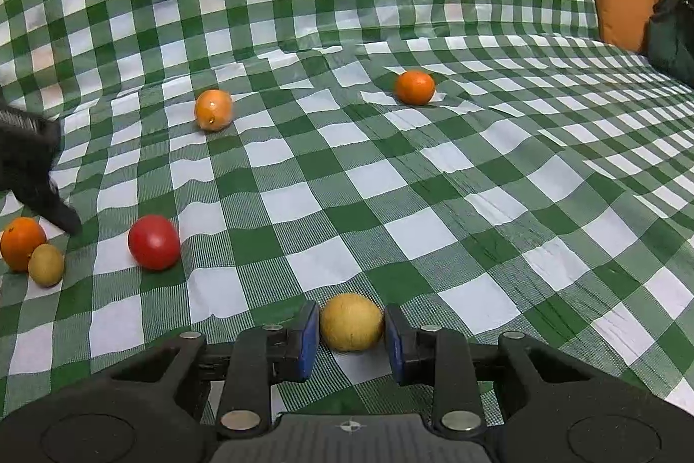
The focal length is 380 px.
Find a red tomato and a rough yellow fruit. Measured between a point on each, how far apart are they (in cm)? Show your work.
Red tomato: at (153, 241), depth ~ 18.2 cm
Rough yellow fruit: at (350, 320), depth ~ 13.4 cm
Difference in the image plane ~ 10.9 cm
Depth difference = 18.2 - 13.4 = 4.8 cm
Total distance = sqrt(difference in the image plane**2 + depth difference**2) = sqrt(10.9**2 + 4.8**2) = 11.9 cm
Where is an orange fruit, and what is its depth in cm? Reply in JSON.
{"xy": [414, 87], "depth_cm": 33.2}
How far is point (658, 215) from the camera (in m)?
0.21
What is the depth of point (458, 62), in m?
0.44
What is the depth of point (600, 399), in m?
0.05
